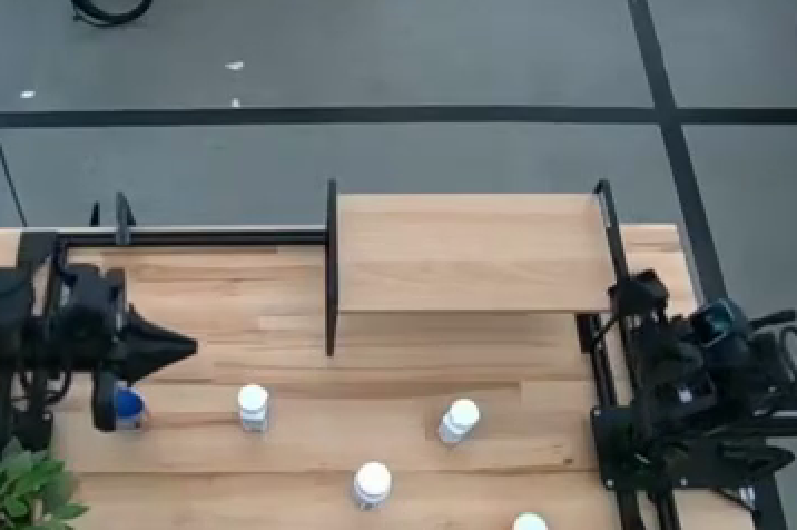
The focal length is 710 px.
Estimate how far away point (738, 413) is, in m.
0.81
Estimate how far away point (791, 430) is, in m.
0.92
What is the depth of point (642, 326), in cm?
69.1
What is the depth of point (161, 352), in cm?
71.4
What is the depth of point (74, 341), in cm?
67.5
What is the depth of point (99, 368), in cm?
65.8
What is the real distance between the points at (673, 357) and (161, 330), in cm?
52.0
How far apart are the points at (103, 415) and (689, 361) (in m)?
0.57
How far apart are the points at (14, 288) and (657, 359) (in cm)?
62.1
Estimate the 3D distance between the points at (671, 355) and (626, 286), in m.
0.08
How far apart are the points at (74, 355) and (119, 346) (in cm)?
4.3
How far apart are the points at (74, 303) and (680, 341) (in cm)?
61.3
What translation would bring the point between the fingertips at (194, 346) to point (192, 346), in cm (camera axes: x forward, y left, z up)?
-0.9, 0.1, 0.0
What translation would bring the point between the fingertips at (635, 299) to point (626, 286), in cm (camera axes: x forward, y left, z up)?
2.7, -0.3, 1.6
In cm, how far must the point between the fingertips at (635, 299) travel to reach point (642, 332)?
3.6
